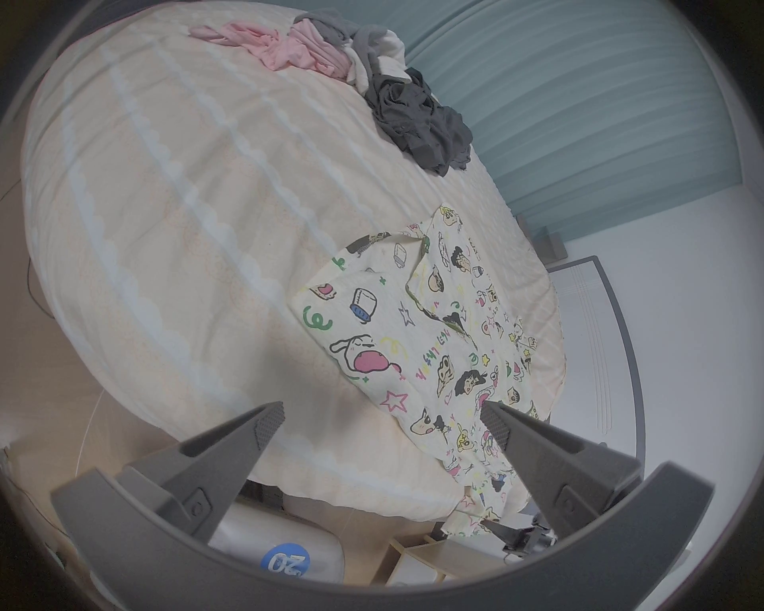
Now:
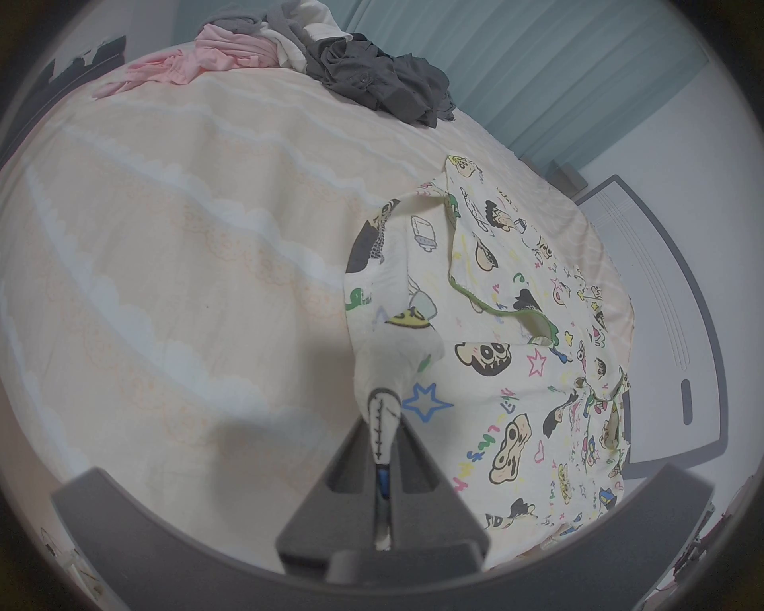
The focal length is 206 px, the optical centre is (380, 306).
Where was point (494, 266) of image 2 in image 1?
[440, 290]
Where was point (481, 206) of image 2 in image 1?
[450, 248]
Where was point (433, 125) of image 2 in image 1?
[443, 174]
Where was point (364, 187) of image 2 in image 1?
[374, 215]
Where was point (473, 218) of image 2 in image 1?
[439, 255]
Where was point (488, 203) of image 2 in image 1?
[457, 248]
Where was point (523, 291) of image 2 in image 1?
[454, 313]
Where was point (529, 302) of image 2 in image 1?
[456, 322]
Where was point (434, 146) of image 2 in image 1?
[434, 194]
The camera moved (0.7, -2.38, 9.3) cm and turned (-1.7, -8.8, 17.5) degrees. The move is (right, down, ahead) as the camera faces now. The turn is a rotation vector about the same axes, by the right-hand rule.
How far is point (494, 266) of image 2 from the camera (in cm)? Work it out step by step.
Same point in image 1: (440, 290)
Lens distortion: too large to triangulate
Depth ~ 18.1 cm
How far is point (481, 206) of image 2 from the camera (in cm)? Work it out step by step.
Same point in image 1: (450, 248)
Lens distortion: too large to triangulate
Depth ~ 23.4 cm
